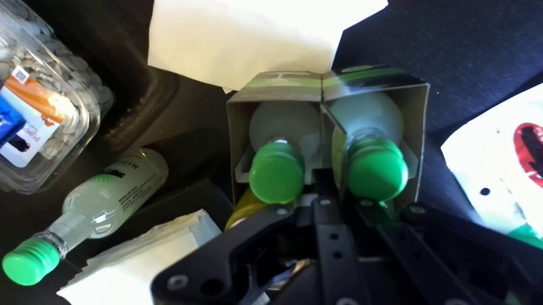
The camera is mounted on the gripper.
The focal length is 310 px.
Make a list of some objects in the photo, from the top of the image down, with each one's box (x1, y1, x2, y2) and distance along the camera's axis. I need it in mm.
clear plastic container: [0, 0, 113, 194], 263 mm
white paper napkin: [148, 0, 387, 90], 286 mm
clear plastic container: [0, 0, 115, 118], 266 mm
white plastic packet: [441, 84, 543, 249], 289 mm
green-capped glass bottle: [2, 148, 168, 286], 247 mm
white paper napkin: [57, 210, 221, 305], 294 mm

